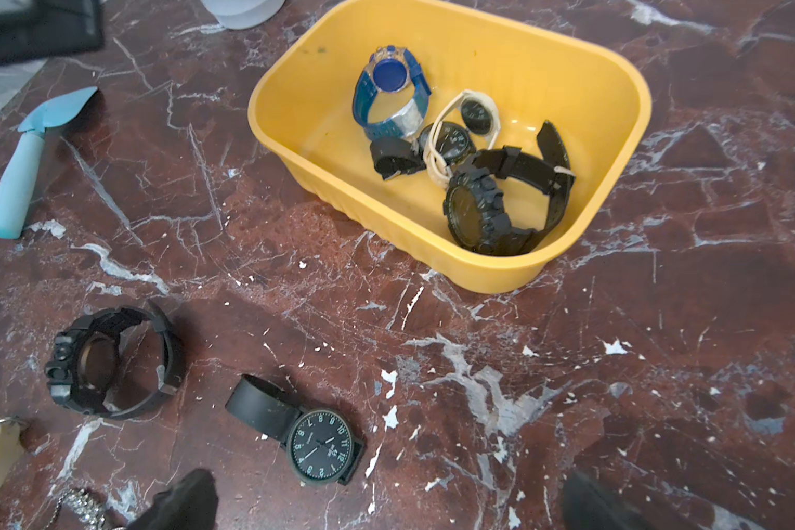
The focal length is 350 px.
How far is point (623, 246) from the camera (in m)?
0.237
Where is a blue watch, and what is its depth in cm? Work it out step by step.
Position in the image: (392, 69)
Edge pixels: (384, 136), (401, 47)
Apparent size = sqrt((401 - 384)^2 + (136 - 47)^2) = 91 px
Actual size ≈ 7.6 cm
Depth = focal length * actual size / apparent size = 350 * 7.6 / 91 = 29.2 cm
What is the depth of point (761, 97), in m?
0.262
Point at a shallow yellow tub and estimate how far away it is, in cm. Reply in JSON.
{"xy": [548, 76], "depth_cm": 24.7}
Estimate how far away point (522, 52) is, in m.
0.247
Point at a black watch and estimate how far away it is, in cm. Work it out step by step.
Position in the image: (319, 442)
Edge pixels: (243, 375), (352, 476)
Apparent size = sqrt((352 - 243)^2 + (476 - 375)^2) = 149 px
Actual size ≈ 8.8 cm
Depth = focal length * actual size / apparent size = 350 * 8.8 / 149 = 20.7 cm
